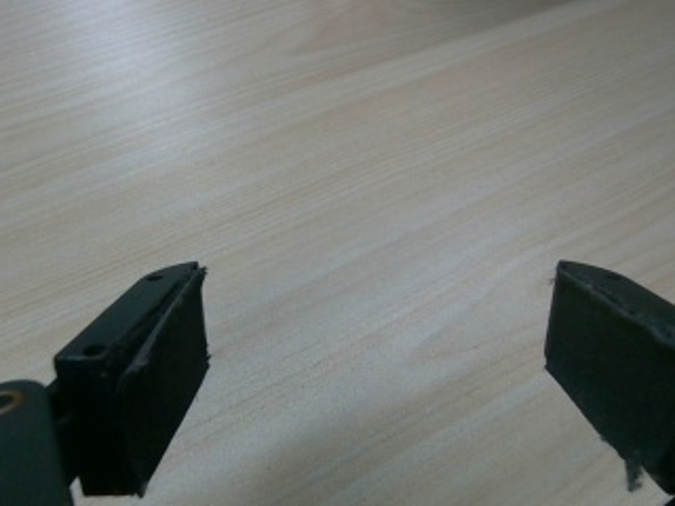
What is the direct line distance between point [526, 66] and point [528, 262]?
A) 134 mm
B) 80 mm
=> A) 134 mm
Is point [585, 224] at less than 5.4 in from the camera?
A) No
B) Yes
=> A) No
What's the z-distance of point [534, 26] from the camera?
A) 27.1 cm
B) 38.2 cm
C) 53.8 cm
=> A) 27.1 cm
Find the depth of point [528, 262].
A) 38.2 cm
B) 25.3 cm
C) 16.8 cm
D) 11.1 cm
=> C) 16.8 cm
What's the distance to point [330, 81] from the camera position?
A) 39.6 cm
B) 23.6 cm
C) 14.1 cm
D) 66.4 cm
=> B) 23.6 cm
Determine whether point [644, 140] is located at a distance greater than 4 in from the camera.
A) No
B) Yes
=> B) Yes
